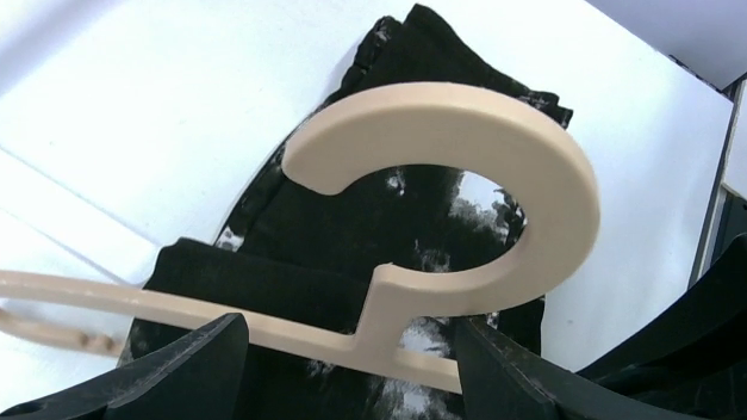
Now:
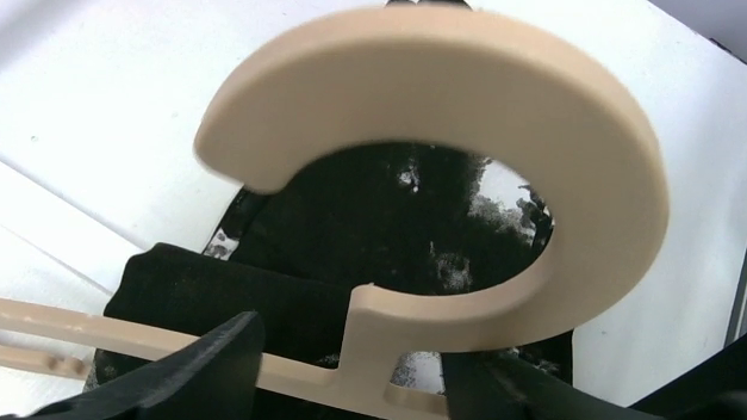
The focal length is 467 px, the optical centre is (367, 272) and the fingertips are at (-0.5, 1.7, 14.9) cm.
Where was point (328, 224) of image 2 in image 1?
[324, 223]
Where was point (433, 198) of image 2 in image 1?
[417, 200]
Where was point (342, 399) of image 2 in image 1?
[356, 360]
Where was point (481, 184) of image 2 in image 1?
[461, 188]
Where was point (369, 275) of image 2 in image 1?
[362, 267]
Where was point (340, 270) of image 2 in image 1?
[335, 264]
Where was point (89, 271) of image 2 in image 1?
[108, 264]
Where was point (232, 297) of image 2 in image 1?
[249, 282]
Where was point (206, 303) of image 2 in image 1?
[228, 286]
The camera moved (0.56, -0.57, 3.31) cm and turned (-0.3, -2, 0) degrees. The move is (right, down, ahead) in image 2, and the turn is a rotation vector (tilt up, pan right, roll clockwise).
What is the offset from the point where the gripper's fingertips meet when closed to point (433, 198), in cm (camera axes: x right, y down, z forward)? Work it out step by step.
In image 1: (417, 200)
Lens distortion: small
Corrected for the turn = (417, 200) rotated by (0.3, 2, 0) degrees = (434, 197)
Parallax in x = 434 − 433 = 1 px, too small to triangulate
Depth by eye ≈ 30.7 cm
Right of the camera = (x − centre x) × depth ÷ focal length = (433 − 367) × 30.7 ÷ 467 = 4.3 cm
Down from the camera = (y − centre y) × depth ÷ focal length = (198 − 272) × 30.7 ÷ 467 = -4.9 cm
Offset = (right, down, depth) − fingertips = (4.3, -4.9, 30.7) − (-0.5, 1.7, 14.9) = (4.8, -6.6, 15.8) cm
Between the fingers? no
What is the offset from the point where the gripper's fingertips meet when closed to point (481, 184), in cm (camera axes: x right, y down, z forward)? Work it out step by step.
In image 1: (461, 188)
Lens distortion: small
Corrected for the turn = (461, 188) rotated by (0.3, 2, 0) degrees = (478, 185)
Parallax in x = 478 − 481 = -3 px, too small to triangulate
Depth by eye ≈ 31.7 cm
Right of the camera = (x − centre x) × depth ÷ focal length = (481 − 367) × 31.7 ÷ 467 = 7.7 cm
Down from the camera = (y − centre y) × depth ÷ focal length = (184 − 272) × 31.7 ÷ 467 = -6.0 cm
Offset = (right, down, depth) − fingertips = (7.7, -6.0, 31.7) − (-0.5, 1.7, 14.9) = (8.2, -7.7, 16.8) cm
Between the fingers? no
